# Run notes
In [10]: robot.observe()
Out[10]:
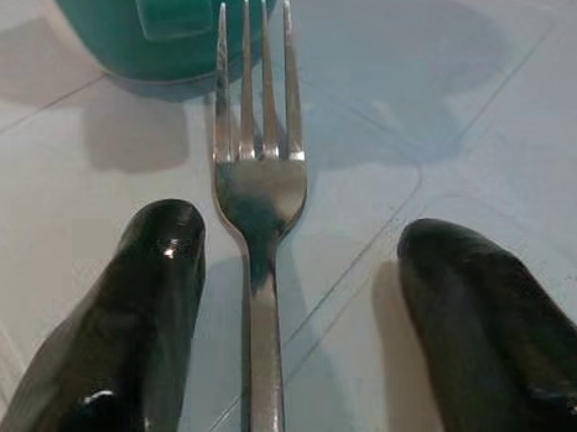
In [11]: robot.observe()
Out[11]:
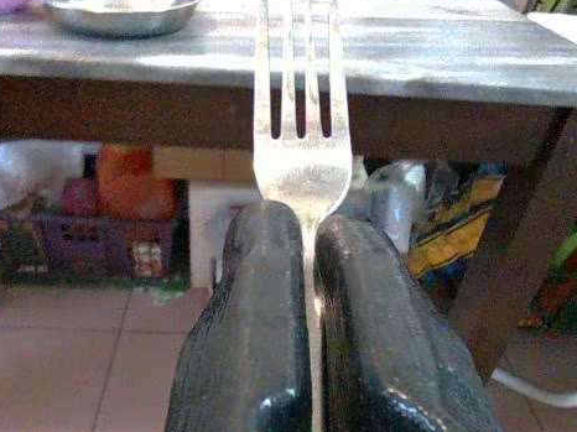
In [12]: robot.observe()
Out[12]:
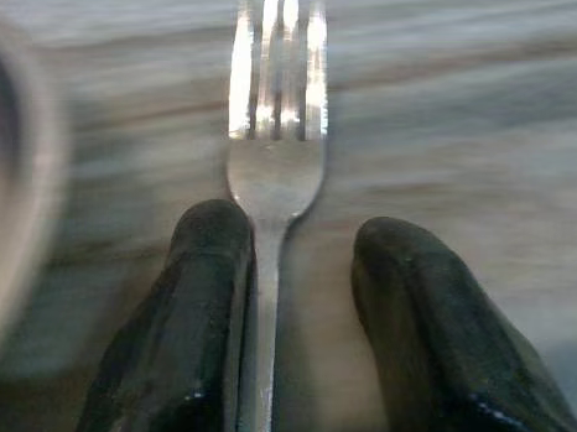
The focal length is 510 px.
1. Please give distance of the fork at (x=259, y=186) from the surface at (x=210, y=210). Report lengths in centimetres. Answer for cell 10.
About 1.4 centimeters.
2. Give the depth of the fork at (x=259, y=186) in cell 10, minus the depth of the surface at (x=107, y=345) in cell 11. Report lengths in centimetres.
-90.9 centimeters.
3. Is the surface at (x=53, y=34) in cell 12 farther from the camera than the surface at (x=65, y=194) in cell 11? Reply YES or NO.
NO.
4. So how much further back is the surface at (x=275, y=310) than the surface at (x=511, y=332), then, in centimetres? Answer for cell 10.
About 3.2 centimeters.
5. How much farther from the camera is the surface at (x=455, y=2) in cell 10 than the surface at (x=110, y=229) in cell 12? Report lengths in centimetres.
9.1 centimeters.
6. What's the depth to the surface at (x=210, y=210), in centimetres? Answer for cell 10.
About 12.4 centimeters.
